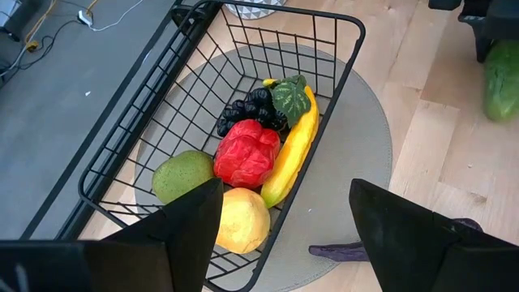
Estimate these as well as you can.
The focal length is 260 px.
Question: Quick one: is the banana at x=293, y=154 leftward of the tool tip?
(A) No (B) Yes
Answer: A

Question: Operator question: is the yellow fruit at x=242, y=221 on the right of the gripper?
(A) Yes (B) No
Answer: B

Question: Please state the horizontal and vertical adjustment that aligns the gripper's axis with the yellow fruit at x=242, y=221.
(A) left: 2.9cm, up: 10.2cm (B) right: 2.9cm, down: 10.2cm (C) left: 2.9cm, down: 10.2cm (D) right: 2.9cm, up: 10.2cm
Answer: C

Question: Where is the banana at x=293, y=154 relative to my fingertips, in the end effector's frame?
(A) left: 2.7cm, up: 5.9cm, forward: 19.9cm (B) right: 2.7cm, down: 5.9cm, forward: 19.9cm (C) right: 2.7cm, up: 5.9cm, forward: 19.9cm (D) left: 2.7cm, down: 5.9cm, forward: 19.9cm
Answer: B

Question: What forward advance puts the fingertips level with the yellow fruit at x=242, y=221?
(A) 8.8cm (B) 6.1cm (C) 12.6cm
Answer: C

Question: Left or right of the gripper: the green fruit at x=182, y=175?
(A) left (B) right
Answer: A

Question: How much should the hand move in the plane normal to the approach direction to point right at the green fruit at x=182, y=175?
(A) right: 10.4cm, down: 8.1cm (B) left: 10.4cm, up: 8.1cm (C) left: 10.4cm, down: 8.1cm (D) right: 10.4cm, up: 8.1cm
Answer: C

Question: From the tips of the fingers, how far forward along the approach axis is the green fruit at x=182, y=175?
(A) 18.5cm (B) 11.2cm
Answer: A

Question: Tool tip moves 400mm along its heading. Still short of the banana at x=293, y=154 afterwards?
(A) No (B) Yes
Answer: A

